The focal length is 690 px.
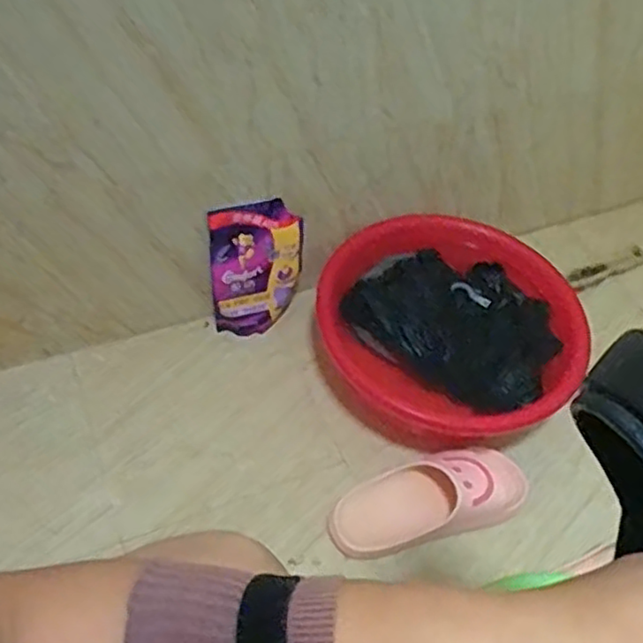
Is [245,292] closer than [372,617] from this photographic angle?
No

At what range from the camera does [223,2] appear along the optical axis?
69.2cm

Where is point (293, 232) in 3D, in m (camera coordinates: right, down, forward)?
(-0.038, -0.122, 0.942)

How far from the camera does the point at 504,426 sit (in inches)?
35.38

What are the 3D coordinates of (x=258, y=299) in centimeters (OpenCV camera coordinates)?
(-9.0, -3.1, 97.8)

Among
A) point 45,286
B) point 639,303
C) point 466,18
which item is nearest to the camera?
point 466,18

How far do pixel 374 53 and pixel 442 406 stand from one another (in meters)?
0.455

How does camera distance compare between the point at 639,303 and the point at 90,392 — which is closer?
the point at 90,392

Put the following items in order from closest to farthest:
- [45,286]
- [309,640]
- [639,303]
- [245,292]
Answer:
[309,640] < [45,286] < [245,292] < [639,303]

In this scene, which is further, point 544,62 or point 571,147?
point 571,147

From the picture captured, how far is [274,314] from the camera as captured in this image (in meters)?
1.014

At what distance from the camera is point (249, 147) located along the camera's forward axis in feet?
2.715

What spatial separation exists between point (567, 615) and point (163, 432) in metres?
0.715

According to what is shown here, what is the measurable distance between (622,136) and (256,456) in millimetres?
752

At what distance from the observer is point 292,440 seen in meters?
0.915

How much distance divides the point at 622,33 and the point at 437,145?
0.291 metres

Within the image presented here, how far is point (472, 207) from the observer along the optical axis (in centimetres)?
106.3

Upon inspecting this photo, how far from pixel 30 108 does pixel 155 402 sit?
0.415 meters

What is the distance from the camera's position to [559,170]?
109.2 centimetres

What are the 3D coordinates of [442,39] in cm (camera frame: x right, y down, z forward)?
(14.0, -32.5, 79.3)

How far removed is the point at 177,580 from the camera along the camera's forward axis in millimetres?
291

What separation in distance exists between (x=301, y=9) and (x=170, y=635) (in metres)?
0.625

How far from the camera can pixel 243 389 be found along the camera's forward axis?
94.8 centimetres
